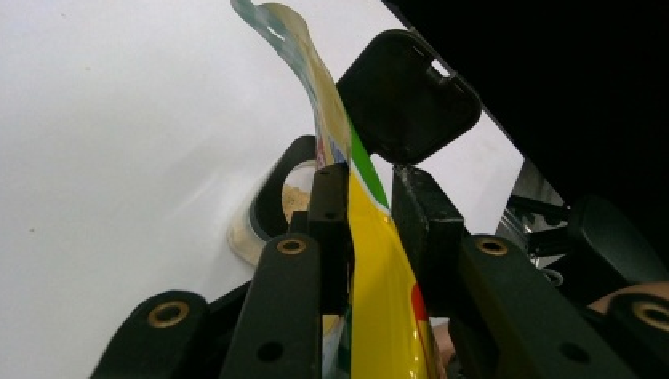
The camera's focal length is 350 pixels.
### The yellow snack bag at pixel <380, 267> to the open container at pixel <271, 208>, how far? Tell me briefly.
Around 128 mm, point to point.

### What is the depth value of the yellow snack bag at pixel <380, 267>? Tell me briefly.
Around 77 mm.

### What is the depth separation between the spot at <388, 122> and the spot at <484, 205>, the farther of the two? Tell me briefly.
The gap is 191 mm.

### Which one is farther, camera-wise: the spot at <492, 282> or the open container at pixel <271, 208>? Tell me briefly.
The open container at pixel <271, 208> is the farther one.

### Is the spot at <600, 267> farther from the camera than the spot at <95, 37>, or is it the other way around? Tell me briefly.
the spot at <600, 267>

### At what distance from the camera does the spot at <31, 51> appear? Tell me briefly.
Depth: 234 mm.

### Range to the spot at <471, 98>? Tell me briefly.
183 mm or so.

